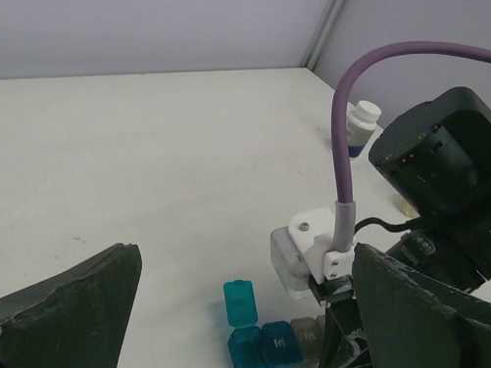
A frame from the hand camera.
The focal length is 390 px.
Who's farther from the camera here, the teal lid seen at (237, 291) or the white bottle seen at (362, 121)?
The white bottle

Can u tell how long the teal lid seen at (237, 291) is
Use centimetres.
Approximately 3.9 centimetres

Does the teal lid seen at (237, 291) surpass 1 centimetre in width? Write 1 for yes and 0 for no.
1

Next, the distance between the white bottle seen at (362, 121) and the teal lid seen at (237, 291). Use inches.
Approximately 14.7 inches

